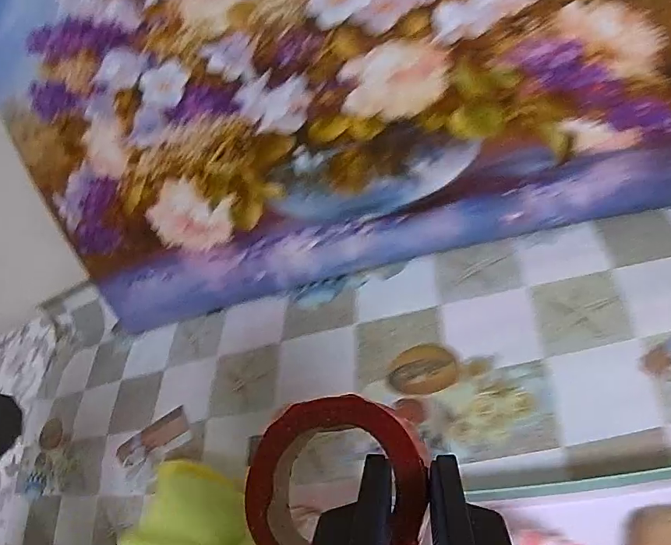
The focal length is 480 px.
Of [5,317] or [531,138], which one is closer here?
[531,138]

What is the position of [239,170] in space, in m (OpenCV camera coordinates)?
(-0.078, -0.083, 0.376)

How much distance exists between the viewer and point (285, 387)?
364 millimetres

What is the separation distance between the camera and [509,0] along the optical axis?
272mm

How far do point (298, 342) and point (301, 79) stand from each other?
0.678ft

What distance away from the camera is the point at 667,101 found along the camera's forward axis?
279 mm

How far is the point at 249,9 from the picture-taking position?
30.5 centimetres

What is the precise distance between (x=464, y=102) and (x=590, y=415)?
22.8cm

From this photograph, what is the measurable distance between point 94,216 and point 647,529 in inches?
19.60

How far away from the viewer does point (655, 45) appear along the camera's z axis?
261 millimetres

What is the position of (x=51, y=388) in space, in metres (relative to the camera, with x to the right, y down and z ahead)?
(-0.367, 0.131, 0.520)

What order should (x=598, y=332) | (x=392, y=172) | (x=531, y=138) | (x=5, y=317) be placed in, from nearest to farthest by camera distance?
1. (x=598, y=332)
2. (x=531, y=138)
3. (x=392, y=172)
4. (x=5, y=317)

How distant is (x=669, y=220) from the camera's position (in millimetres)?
312

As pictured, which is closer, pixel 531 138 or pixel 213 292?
pixel 531 138

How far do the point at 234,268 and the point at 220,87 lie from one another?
0.16 metres

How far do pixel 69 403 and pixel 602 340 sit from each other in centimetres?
53.9

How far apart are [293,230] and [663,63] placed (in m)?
0.32

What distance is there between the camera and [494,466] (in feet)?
0.85

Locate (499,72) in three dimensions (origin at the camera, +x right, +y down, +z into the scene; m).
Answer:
(0.108, -0.144, 0.302)

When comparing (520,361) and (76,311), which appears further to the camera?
(76,311)

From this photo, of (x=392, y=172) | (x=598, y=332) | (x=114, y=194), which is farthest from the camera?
(x=114, y=194)

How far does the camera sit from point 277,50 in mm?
320

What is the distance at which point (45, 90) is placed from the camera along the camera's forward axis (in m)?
0.35
